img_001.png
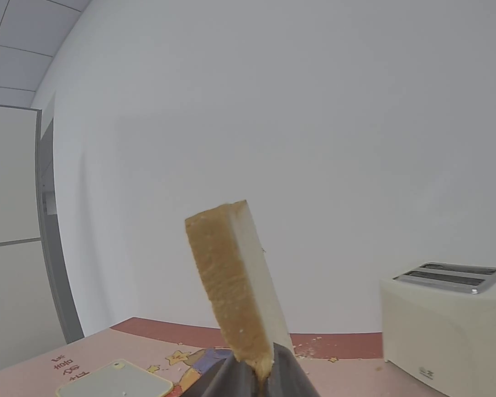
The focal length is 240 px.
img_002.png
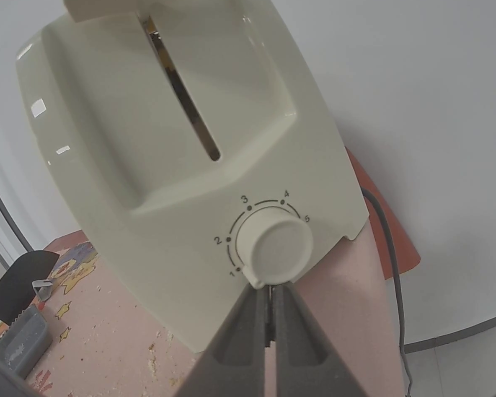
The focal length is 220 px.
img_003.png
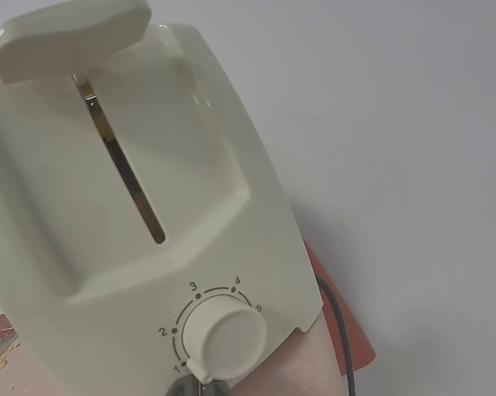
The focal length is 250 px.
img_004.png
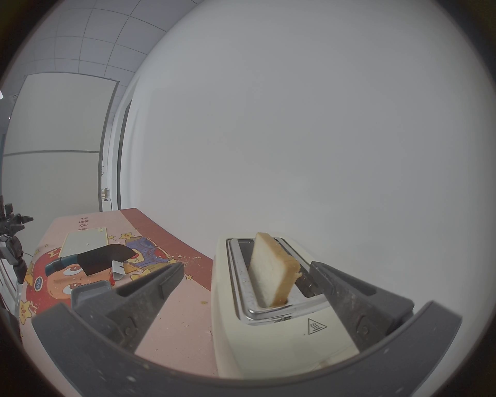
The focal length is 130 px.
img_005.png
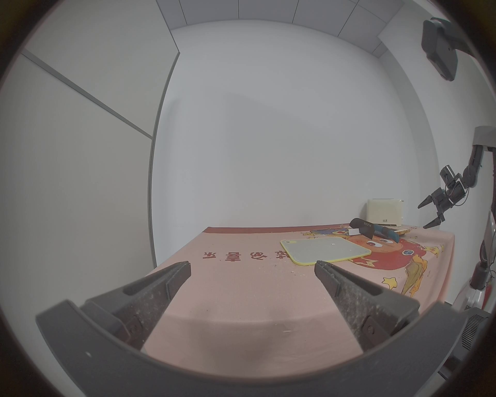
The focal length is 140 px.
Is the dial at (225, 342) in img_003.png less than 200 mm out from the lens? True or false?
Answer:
true
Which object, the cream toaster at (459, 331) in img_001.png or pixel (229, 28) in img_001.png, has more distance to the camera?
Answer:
pixel (229, 28) in img_001.png
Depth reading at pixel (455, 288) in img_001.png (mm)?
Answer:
~220 mm
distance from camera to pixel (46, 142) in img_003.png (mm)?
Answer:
~64 mm
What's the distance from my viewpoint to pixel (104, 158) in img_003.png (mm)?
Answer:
~75 mm
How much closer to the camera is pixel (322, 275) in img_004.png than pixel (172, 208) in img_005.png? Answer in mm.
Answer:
663 mm
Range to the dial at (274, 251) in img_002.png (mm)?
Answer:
~84 mm
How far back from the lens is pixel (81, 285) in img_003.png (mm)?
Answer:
~64 mm
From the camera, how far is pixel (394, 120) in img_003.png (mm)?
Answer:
~265 mm
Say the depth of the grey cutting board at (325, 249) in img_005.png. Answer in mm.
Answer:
~367 mm
